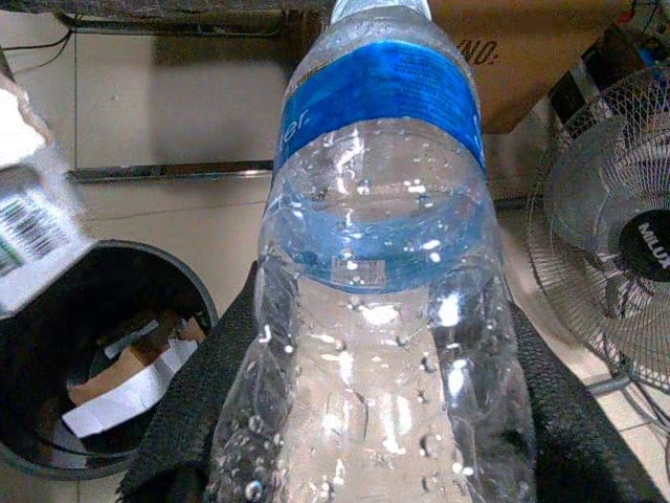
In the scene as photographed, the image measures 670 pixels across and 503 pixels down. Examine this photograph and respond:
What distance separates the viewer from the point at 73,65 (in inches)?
34.71

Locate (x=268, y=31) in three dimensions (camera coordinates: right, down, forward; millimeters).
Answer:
(-157, -500, 986)

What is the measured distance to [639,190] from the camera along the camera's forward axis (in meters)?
0.62

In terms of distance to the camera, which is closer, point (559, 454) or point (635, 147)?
point (559, 454)

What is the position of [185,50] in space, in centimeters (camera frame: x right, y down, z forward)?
(-33.3, -43.4, 93.6)

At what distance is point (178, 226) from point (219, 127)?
236 mm

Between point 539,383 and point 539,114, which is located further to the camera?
point 539,114

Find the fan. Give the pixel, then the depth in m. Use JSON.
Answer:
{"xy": [639, 248], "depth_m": 0.618}

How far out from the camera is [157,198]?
81.8 cm

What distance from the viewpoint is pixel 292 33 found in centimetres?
92.9

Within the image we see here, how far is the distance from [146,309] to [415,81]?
0.69m

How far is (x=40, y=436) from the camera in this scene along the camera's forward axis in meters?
0.49

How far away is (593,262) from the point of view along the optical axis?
697 mm

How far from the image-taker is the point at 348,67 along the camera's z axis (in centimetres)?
9.3

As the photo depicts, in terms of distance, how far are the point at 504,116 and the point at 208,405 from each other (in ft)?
3.36

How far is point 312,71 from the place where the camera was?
0.10 meters
